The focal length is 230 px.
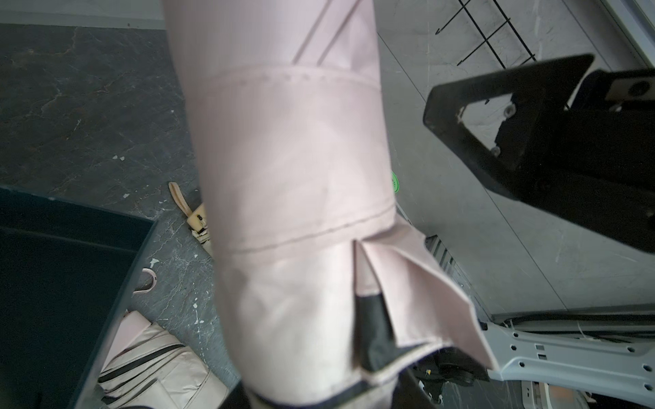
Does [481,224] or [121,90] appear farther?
[481,224]

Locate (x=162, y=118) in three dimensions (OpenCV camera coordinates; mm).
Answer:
(-263, -115, 366)

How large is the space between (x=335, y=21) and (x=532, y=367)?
0.441m

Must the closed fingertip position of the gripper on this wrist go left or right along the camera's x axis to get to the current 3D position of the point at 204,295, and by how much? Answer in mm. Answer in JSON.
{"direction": "left", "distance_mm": 163}

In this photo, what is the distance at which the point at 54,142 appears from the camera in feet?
0.916

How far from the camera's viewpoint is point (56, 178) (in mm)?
268

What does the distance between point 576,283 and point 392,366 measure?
0.765 m

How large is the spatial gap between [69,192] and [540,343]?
2.041 feet

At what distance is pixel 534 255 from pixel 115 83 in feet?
2.990

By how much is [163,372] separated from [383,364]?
284 mm

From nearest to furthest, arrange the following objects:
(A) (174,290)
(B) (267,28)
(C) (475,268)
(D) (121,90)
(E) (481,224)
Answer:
(B) (267,28), (A) (174,290), (D) (121,90), (E) (481,224), (C) (475,268)

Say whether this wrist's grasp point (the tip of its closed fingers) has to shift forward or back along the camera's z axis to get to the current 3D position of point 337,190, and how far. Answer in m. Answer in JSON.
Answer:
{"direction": "back", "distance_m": 0.039}

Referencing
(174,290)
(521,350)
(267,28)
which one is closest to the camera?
(267,28)

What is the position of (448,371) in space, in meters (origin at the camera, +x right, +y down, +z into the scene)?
(0.194, 0.262, 0.364)

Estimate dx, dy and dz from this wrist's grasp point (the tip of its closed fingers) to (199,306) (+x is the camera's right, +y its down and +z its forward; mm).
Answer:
(-166, 86, 204)

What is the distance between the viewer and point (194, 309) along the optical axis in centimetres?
29.5

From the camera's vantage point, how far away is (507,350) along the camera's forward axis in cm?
31.8

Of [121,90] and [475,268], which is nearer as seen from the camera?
[121,90]

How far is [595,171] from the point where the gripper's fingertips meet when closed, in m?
0.129

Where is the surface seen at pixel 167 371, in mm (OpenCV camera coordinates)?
(-163, 169, 235)

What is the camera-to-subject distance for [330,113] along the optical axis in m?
0.056

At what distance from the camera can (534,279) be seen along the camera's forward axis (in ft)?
1.937

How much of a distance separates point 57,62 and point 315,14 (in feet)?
1.534

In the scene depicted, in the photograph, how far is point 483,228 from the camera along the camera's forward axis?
24.05 inches

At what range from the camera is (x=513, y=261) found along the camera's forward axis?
1.969 feet

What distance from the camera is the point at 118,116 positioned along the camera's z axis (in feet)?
1.084

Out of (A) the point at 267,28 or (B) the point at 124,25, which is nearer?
(A) the point at 267,28
